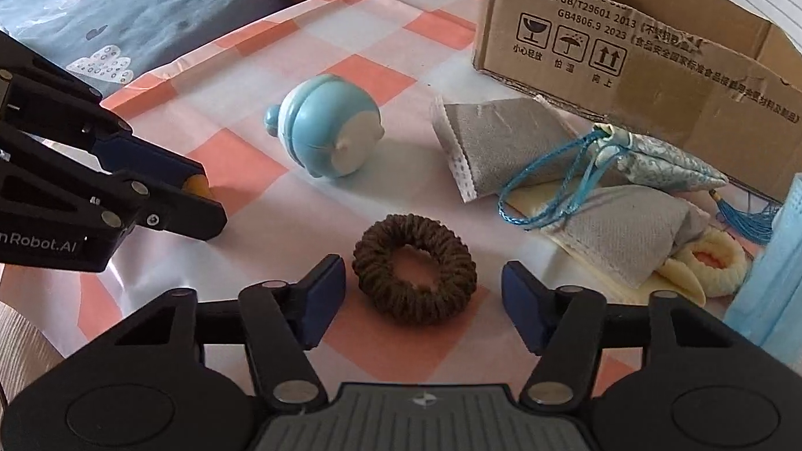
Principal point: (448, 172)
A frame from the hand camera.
Give me the signed offset of the blue face mask from the camera along each of the axes x forward, y right, z up, in centimetres.
Answer:
12.2, 13.8, -5.0
how far is the brown scrunchie from the camera along each axis (x forward, y right, z up)? give three numbers in centimetres.
Answer:
14.6, -0.5, -4.8
